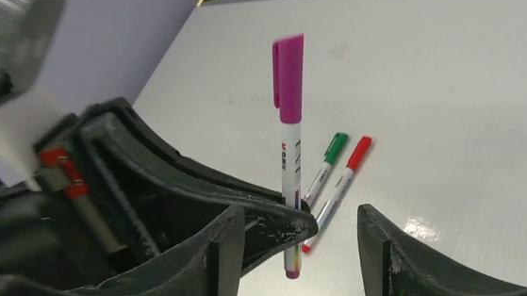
### Printing this photo line by line beginning at the top, would the red-capped pen @ [365, 142] start printing later than the purple cap @ [288, 50]?
1. yes 2. no
1. yes

### Which direction, left or right, in the camera's frame, would you tell someone to slide the gripper so it sits level with the red-capped pen @ [365, 142] side to side?
1. right 2. left
1. right

### To blur out the red-capped pen @ [365, 142] for privacy, which half of the image can stay sharp, right or left?
1. right 2. left
2. left

### If the two objects were slid sideways until they lined up along the camera's line of sight, which would block the other from view, the green-capped pen @ [336, 147] or the purple cap @ [288, 50]?
1. the green-capped pen 2. the purple cap
2. the purple cap

